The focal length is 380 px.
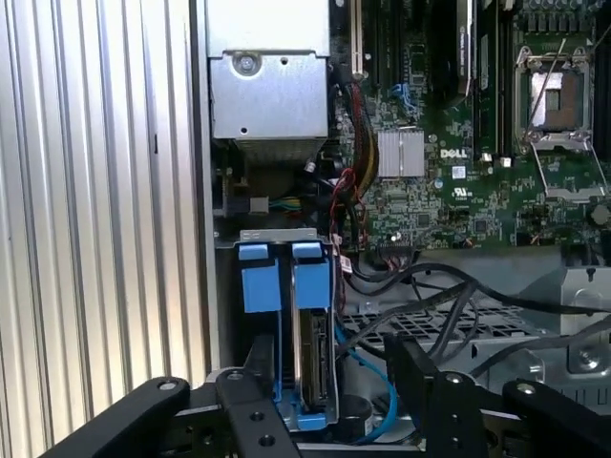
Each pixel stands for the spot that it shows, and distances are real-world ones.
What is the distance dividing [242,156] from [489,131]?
0.230m

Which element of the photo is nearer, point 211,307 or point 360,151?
point 211,307

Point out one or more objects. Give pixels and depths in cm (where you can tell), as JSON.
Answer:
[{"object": "thin blue wire", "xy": [392, 402]}, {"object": "disk", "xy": [314, 366], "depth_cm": 23.1}]

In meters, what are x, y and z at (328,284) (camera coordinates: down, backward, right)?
(0.030, -0.222, 0.014)

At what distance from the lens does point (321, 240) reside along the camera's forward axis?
220mm

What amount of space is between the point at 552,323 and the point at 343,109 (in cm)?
25.3

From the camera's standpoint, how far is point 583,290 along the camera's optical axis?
0.962 ft

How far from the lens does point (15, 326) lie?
35.6 cm

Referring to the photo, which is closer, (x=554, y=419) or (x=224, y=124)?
(x=554, y=419)

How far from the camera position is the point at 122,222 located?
1.191 ft

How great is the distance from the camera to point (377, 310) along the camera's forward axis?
0.377m

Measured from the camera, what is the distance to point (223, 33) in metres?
0.198

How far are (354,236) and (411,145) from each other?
11.3cm

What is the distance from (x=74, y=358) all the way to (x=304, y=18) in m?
0.364

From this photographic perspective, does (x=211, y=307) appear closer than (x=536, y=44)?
Yes

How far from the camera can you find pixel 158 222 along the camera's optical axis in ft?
1.207

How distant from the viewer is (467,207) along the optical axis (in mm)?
365

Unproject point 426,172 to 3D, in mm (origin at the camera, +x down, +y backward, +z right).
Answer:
(-59, -359, 115)
